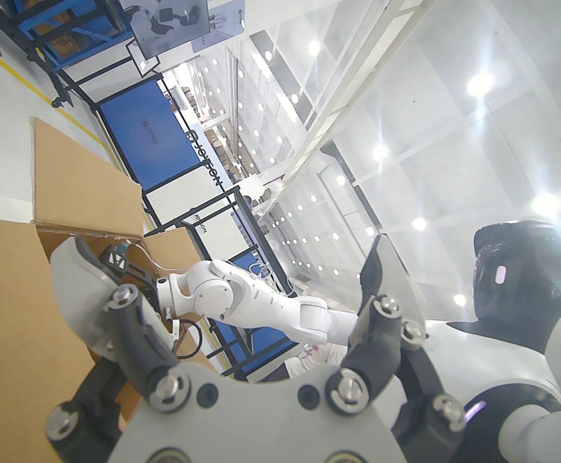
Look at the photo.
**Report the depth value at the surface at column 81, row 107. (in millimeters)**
Around 2593 millimeters.

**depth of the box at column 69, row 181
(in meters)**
It's 0.250 meters away.

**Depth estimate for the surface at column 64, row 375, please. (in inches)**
6.6 inches or so.

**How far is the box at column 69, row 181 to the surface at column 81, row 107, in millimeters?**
Straight line: 3543 millimeters.

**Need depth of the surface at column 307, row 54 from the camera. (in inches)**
Approximately 177.7 inches.

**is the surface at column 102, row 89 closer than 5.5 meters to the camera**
yes

